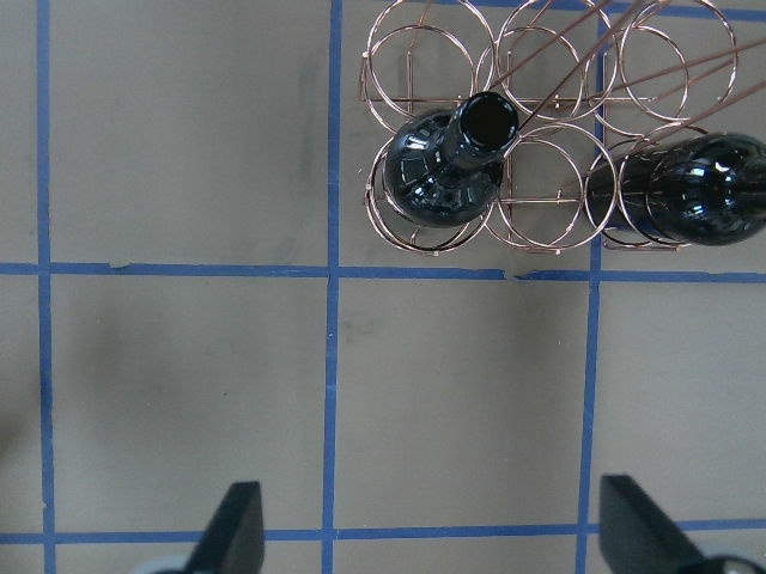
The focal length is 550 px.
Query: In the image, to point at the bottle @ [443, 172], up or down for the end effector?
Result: up
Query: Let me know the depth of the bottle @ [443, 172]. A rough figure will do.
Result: 30 cm
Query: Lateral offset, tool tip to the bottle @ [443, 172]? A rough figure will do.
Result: right by 2 cm
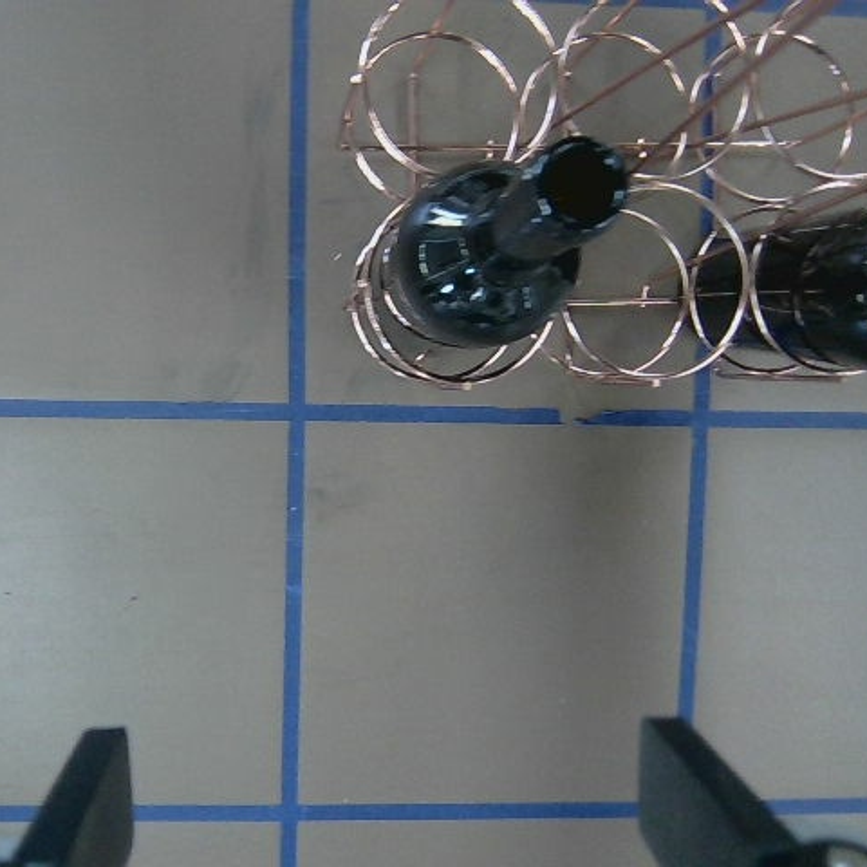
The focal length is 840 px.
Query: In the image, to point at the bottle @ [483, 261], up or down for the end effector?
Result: up
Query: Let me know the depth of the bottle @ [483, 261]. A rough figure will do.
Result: 29 cm
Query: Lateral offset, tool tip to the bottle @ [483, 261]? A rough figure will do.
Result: right by 5 cm
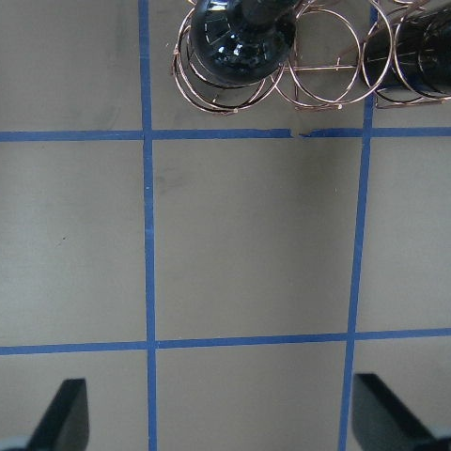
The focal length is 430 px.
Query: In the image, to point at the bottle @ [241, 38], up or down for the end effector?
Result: up
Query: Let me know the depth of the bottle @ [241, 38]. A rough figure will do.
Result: 27 cm
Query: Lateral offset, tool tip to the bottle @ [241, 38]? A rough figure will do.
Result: right by 2 cm
